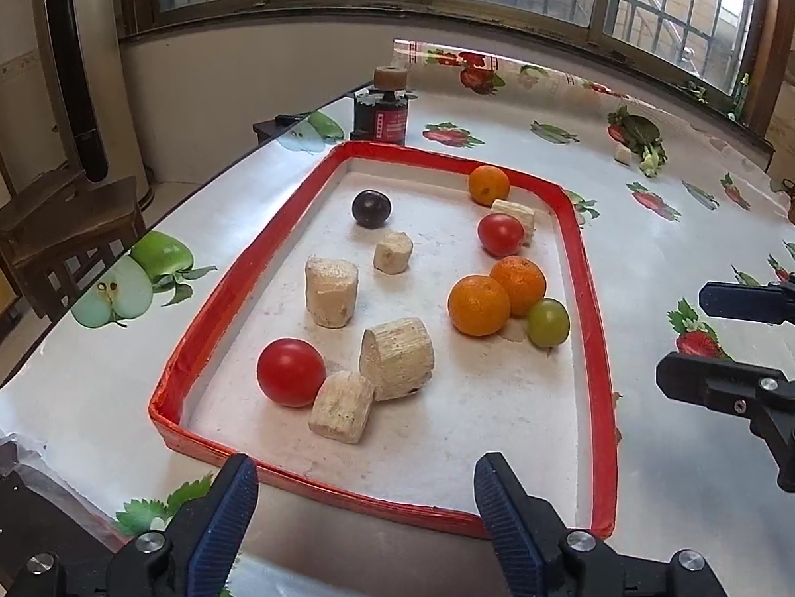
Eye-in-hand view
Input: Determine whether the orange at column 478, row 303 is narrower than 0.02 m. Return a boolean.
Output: false
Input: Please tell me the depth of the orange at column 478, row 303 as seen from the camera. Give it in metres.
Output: approx. 0.209 m
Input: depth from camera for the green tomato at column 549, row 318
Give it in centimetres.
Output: approx. 21.1 cm
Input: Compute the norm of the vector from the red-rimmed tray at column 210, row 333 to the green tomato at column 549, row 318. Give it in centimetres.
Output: approx. 18.3 cm
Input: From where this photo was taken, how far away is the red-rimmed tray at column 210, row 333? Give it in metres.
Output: approx. 0.200 m
